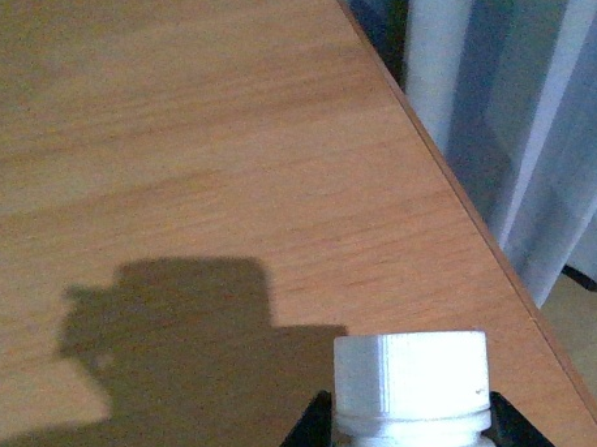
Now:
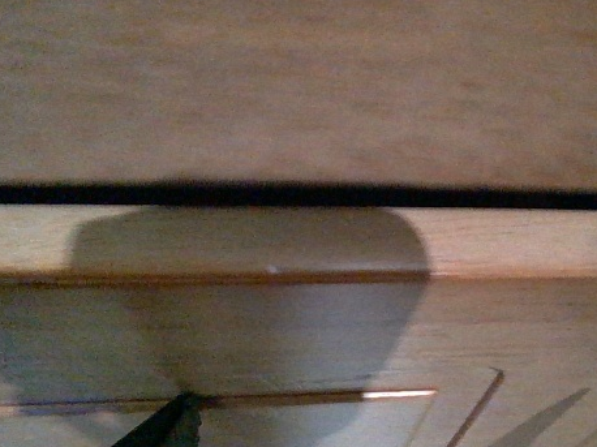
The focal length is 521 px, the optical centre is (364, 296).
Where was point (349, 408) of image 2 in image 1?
out of view
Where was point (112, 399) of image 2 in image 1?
out of view
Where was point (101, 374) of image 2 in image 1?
out of view
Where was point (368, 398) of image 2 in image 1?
out of view
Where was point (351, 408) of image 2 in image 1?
out of view
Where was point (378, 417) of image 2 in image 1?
out of view
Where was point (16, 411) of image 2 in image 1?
out of view
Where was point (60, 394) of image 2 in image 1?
out of view
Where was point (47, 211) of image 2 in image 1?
out of view
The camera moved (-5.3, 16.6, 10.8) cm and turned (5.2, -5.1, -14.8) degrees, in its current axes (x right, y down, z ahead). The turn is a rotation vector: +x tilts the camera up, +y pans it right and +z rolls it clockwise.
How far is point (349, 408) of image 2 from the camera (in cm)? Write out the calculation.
In image 1: out of view, so can't triangulate
Estimated depth: about 10.8 cm
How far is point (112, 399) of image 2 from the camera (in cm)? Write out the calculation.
In image 1: out of view, so can't triangulate
Estimated depth: about 9.6 cm
